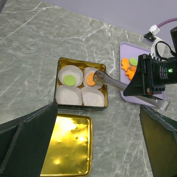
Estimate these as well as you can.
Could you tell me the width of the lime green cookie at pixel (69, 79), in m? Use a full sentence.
To grasp the lime green cookie at pixel (69, 79), the gripper must open about 0.044 m.

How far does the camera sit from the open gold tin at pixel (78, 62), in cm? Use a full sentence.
The open gold tin at pixel (78, 62) sits 51.8 cm from the camera.

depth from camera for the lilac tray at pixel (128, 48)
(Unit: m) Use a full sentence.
The range from the camera to the lilac tray at pixel (128, 48) is 0.700 m.

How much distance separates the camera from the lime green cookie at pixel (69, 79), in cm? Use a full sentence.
In camera coordinates, the lime green cookie at pixel (69, 79) has a depth of 50.2 cm.

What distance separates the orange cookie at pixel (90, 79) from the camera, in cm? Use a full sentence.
Along the camera's viewing axis, the orange cookie at pixel (90, 79) is 52.6 cm out.

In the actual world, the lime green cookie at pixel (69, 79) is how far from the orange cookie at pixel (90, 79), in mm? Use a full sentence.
Measured point to point, the lime green cookie at pixel (69, 79) and the orange cookie at pixel (90, 79) are 73 mm apart.

